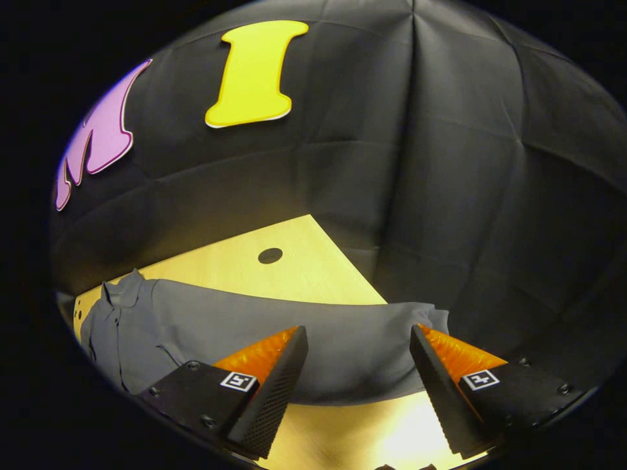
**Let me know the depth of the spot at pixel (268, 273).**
Approx. 14.7 inches

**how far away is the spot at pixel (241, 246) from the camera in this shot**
Approx. 18.2 inches

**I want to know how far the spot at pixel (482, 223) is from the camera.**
Approx. 14.7 inches

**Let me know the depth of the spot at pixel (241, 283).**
Approx. 14.3 inches

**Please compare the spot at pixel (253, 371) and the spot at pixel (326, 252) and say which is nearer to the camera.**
The spot at pixel (253, 371)

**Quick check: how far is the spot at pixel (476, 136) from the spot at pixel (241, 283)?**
Approx. 24.8 inches

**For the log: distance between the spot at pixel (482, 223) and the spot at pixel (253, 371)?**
Approx. 20.8 inches

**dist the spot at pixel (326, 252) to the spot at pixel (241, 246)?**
Approx. 7.8 inches

